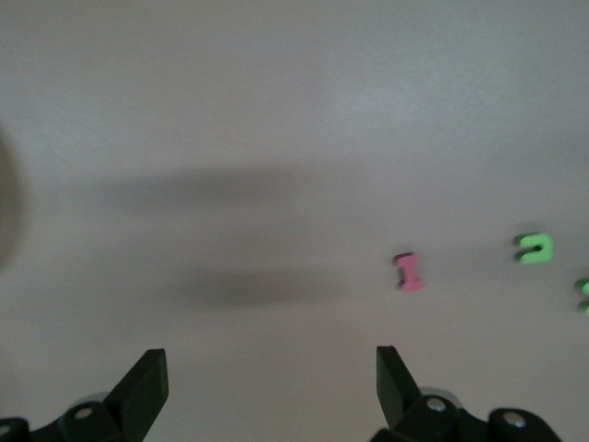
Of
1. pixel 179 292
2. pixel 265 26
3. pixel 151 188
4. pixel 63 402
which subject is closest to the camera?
pixel 265 26

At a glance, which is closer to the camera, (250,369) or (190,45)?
(190,45)

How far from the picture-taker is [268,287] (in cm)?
31.6

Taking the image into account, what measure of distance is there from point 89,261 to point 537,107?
1.294 ft

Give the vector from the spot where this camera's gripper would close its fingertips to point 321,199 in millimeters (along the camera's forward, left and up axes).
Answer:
(132, -32, 79)

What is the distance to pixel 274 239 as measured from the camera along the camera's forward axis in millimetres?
306

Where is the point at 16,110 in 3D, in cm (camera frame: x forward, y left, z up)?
(29.2, 23.2, 9.2)

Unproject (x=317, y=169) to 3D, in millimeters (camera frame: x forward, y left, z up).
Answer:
(290, -18, 43)

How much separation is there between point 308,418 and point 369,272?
0.529ft

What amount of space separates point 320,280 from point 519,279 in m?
0.170

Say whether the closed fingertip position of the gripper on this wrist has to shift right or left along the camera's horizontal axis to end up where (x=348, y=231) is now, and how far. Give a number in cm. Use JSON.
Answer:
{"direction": "right", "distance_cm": 5.5}

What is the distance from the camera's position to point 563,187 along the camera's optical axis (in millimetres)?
284

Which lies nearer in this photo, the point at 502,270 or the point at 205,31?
the point at 205,31

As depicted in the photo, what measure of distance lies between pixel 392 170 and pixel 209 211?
0.156 metres

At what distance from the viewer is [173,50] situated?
275 millimetres

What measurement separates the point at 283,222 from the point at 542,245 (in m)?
0.212

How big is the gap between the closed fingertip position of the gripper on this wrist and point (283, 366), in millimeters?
185

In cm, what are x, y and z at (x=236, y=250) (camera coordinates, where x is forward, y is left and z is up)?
(31.0, 5.2, -2.4)

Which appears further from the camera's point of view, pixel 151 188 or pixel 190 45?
pixel 151 188

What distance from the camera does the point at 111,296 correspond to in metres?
0.326

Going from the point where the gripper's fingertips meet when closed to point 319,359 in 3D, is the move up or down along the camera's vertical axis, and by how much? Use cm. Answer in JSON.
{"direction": "down", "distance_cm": 6.8}

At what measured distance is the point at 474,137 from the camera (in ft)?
0.914

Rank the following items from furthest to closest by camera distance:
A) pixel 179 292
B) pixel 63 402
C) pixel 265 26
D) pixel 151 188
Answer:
pixel 63 402
pixel 179 292
pixel 151 188
pixel 265 26

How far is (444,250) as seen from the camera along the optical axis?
300mm

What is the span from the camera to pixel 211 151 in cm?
29.1

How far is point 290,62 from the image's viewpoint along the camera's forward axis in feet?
0.895

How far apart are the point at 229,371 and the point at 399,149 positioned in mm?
253
